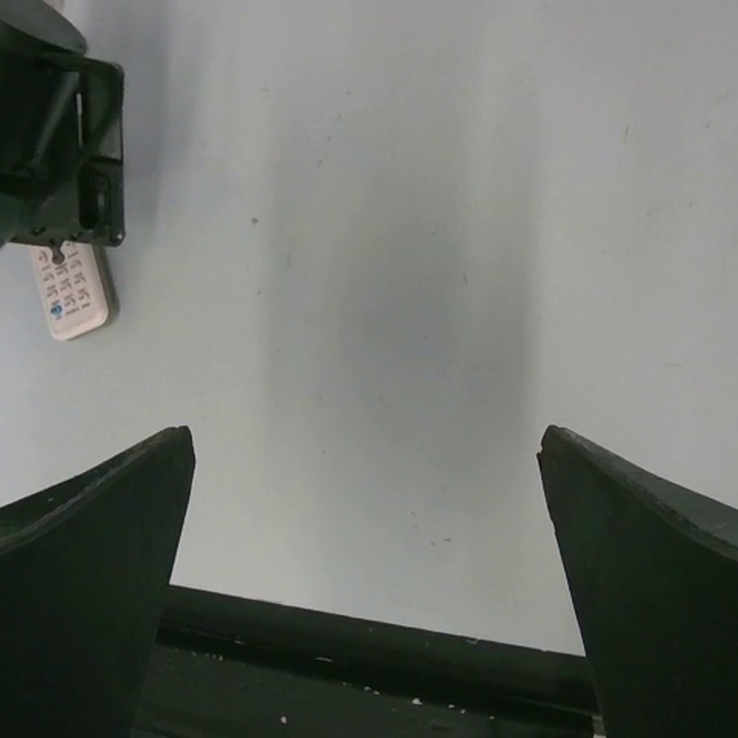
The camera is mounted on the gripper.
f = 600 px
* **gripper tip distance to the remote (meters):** 0.354
